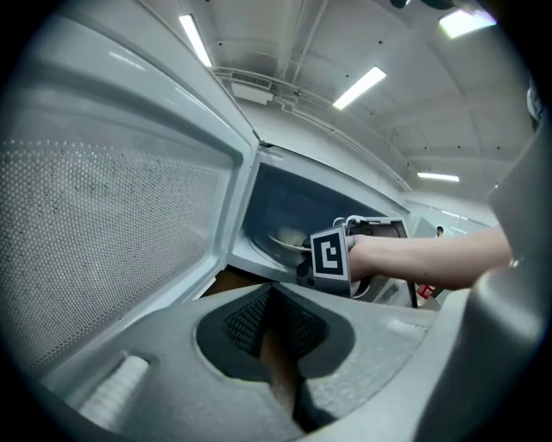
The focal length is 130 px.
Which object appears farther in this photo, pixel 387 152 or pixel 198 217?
pixel 387 152

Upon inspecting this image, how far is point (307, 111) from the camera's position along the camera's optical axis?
2667 millimetres

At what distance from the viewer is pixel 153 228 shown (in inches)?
3.08

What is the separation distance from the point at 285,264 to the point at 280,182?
17.1cm

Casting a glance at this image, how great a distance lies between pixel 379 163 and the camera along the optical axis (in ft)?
10.158

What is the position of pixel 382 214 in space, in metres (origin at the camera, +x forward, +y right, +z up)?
(0.217, 0.215, 0.010)

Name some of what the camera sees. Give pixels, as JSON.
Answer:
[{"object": "dish", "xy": [289, 240]}]

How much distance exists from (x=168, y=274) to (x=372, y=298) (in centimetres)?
37.9

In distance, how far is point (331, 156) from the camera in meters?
3.246

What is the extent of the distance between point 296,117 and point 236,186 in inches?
153.48

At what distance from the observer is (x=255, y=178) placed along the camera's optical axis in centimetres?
21.6

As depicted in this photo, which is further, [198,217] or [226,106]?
[198,217]

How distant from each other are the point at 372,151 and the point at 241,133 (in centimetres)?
437.6

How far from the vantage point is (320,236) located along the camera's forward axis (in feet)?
0.469

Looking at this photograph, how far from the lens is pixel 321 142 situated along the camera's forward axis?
10.284ft

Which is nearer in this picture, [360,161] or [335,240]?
[335,240]

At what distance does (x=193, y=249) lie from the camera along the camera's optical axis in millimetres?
143

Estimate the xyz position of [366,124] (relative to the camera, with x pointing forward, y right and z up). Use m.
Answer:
(2.537, 2.391, 2.484)
